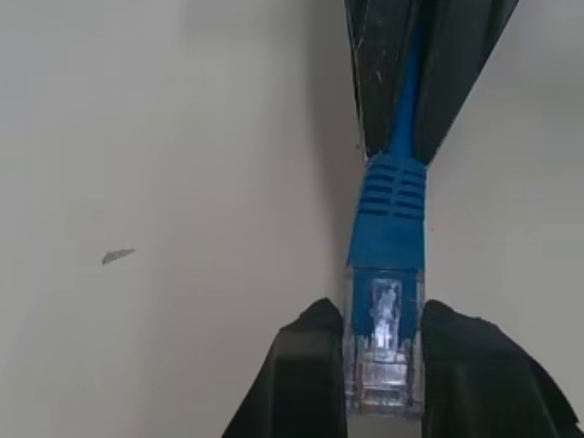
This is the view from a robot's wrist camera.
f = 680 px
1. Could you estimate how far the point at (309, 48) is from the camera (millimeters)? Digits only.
173
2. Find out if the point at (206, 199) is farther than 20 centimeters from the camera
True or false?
false
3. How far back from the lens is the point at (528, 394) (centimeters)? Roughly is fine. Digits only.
7
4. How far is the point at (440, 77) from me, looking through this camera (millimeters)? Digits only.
106
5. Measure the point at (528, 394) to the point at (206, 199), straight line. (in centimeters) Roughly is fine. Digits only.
9
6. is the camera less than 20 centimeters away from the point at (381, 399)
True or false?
true
